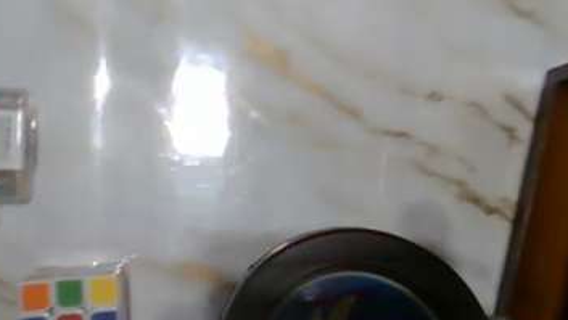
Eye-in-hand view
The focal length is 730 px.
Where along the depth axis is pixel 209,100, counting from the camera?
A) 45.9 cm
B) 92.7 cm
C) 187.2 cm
A
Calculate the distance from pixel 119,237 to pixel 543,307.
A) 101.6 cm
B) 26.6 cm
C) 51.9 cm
B
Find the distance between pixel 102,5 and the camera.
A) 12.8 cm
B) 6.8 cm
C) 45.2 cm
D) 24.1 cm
C
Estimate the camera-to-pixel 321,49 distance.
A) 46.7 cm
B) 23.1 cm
A
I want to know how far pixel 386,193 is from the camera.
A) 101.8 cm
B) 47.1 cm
B
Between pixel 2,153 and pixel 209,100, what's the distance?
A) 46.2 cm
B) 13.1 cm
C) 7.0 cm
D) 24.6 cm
B
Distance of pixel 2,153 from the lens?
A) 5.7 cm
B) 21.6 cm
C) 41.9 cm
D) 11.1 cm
C
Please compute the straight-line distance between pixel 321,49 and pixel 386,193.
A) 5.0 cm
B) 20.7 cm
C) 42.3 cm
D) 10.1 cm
D
